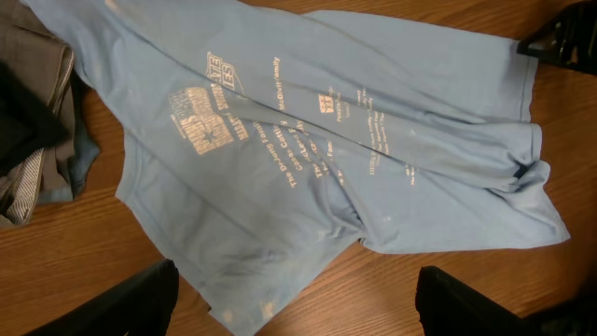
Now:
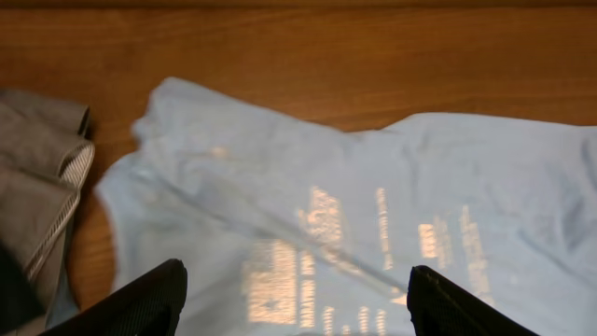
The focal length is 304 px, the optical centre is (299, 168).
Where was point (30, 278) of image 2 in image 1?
[53, 113]
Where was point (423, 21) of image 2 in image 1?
out of view
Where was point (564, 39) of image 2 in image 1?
out of view
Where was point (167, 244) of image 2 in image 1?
[157, 101]
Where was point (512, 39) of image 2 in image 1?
out of view
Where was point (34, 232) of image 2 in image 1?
[45, 78]
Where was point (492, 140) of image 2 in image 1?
out of view
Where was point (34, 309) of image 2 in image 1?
[62, 130]
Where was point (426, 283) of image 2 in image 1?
on the gripper
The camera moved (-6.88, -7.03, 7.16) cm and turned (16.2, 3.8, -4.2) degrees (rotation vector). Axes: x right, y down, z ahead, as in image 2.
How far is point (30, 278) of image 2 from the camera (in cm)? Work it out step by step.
In image 1: (53, 113)
Lens distortion: small
Corrected for the turn = (53, 113) rotated by (-16.2, -3.8, 4.2) degrees = (25, 180)
Shift in y = 180 - 278 = -98 px
Pixels from centre = 180 - 168 = 12 px
Depth = (focal length · move down - pixels from centre · move ahead) / shift = (304 · (-7.03) - 12 · 7.16) / (-98) = (-2137.12 - 85.92) / (-98) = -2223.04 / (-98) = 22.7 cm
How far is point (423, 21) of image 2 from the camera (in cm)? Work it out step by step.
In image 1: out of view, so can't triangulate
Depth by eye ≈ 45.5 cm
